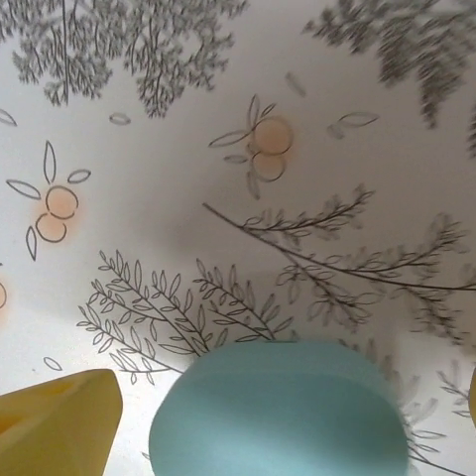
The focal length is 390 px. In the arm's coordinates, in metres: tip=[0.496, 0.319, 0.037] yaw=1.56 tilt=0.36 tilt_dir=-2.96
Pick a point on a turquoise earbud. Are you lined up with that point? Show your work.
Turquoise earbud: at (258, 409)
Going straight down, the gripper lands at: (295, 385)
Gap right in the picture ≈ -0.008 m
Gap up in the picture ≈ -0.001 m
Picture right, in the arm's axes = (cos(yaw), sin(yaw)) = (cos(1.56), sin(1.56)) = (0.011, 1.000)
Picture up, in the arm's axes = (-sin(yaw), cos(yaw)) = (-1.000, 0.011)
Move = gap right × picture right + gap up × picture up = -0.008 × (0.011, 1.000) + (-0.001) × (-1.000, 0.011) = (0.001, -0.008) m
Target = tip + move = (0.496, 0.319) + (0.001, -0.008) = (0.497, 0.311) m
Length of the move = √(0.001² + (-0.008)²) = 0.008 m
Lined up (within 0.02 m)? 0.008 < 0.02, so yes
